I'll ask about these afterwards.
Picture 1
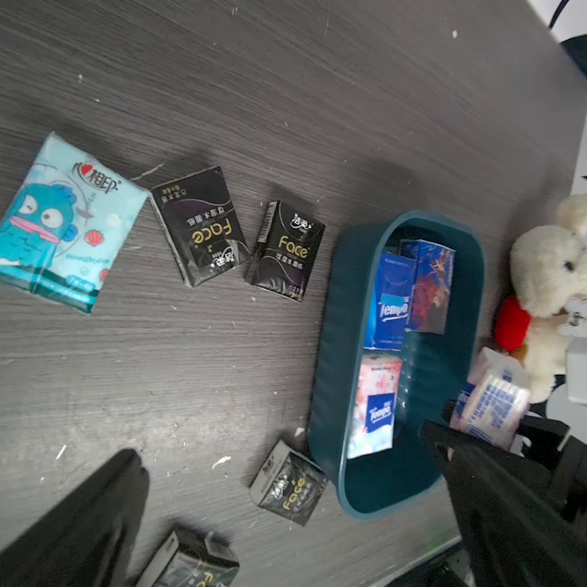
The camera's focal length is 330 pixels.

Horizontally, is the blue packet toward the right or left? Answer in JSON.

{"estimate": "left"}

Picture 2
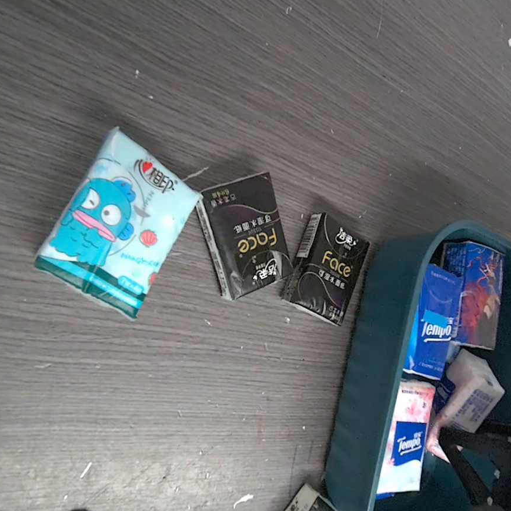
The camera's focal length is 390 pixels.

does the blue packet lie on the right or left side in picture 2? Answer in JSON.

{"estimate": "left"}

